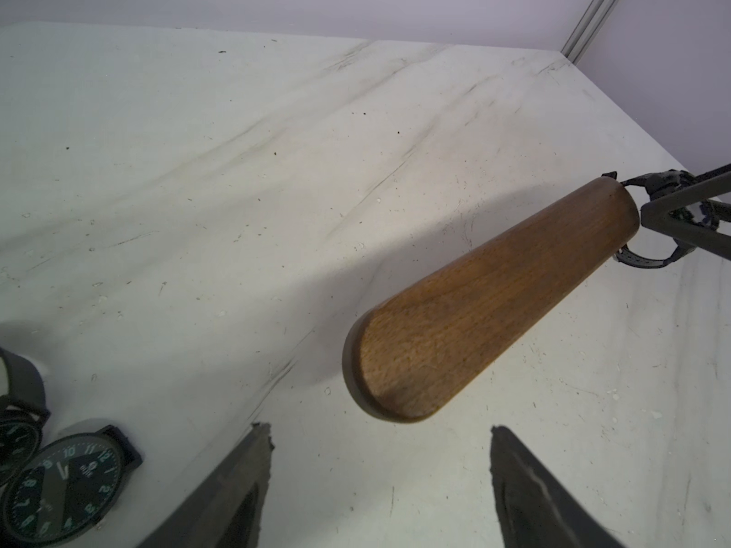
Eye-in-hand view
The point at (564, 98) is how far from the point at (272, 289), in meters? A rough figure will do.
It comes to 0.55 meters.
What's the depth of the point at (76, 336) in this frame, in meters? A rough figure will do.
Roughly 0.19 meters from the viewpoint.
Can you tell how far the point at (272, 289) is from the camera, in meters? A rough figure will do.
Around 0.22 meters.
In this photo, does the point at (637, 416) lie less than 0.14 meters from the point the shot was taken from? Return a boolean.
False
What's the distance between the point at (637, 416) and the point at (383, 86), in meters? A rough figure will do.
Roughly 0.41 meters in a straight line.
